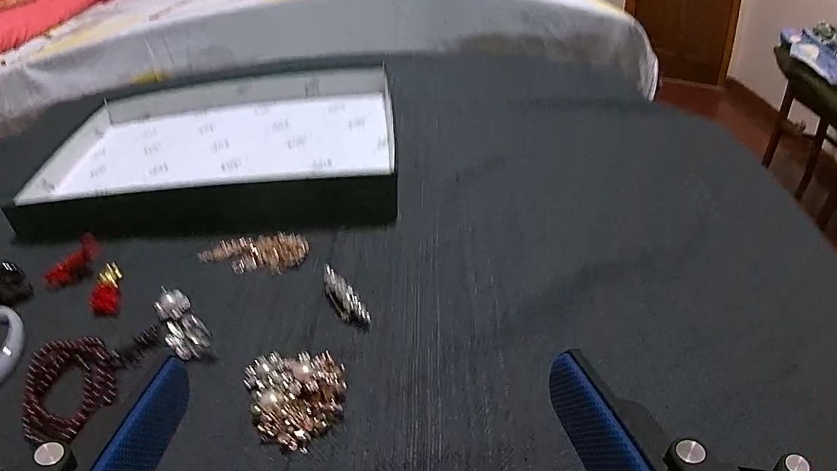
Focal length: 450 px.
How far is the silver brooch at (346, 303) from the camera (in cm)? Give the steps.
Actual span ≈ 3.7 cm
Edges: (324, 272), (364, 328)
Span in pixels = √((364 - 324)² + (328 - 272)²) = 69 px
Distance = focal length × actual span / span in pixels = 450 × 3.7 / 69 = 24.1 cm
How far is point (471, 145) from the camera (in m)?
0.350
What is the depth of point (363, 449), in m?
0.167
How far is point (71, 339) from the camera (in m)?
0.215
